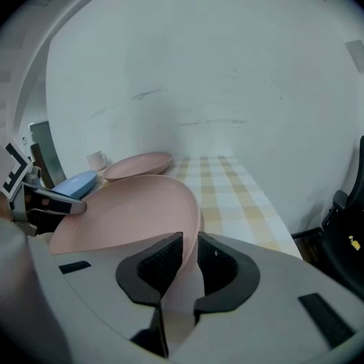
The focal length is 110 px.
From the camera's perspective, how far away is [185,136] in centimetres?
42.1

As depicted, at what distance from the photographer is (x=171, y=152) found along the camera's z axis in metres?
0.464

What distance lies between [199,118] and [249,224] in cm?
39.5

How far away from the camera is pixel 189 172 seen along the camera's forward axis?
31.8cm

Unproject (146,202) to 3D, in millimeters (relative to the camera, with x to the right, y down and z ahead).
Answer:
(-70, 39, 202)

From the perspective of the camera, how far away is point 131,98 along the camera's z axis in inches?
14.84

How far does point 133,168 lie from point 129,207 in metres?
0.245

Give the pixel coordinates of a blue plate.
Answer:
[74,183]

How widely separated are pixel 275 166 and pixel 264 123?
0.207 meters

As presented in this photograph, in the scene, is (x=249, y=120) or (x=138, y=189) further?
(x=249, y=120)

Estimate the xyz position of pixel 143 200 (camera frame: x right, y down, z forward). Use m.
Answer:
(-0.077, 0.037, 0.206)

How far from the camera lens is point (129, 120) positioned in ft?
1.400

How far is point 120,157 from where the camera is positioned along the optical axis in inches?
20.80

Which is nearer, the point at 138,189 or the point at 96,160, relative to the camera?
the point at 138,189

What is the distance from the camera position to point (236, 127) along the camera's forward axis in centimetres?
36.5

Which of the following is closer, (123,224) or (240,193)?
(123,224)

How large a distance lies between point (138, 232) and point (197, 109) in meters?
0.432

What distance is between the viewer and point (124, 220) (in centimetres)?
18.2
